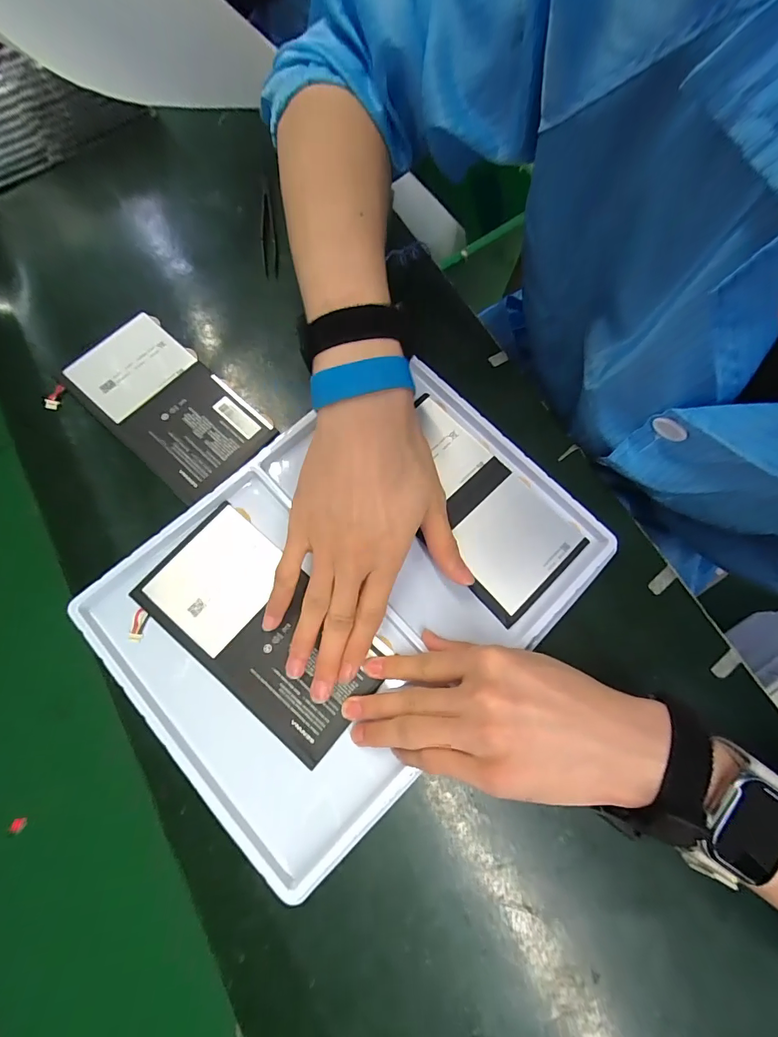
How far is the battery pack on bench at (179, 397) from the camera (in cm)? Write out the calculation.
Endpoints: (92, 347), (234, 474)
Physical size ≈ 15.3 cm
Apparent size = √((234 − 92)² + (474 − 347)²) = 191 px
Focal length ≈ 420 px
Distance = focal length × physical size / apparent size = 420 × 15.3 / 191 = 33.6 cm
